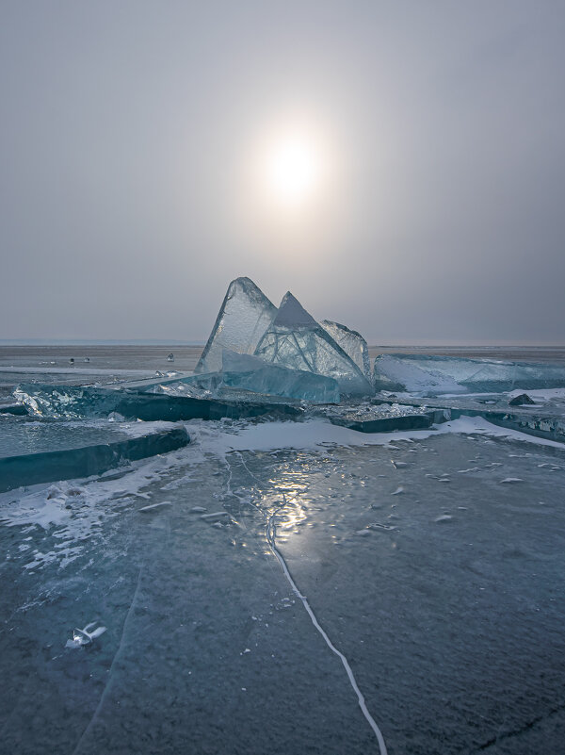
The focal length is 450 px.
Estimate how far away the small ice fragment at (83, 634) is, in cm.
86.4
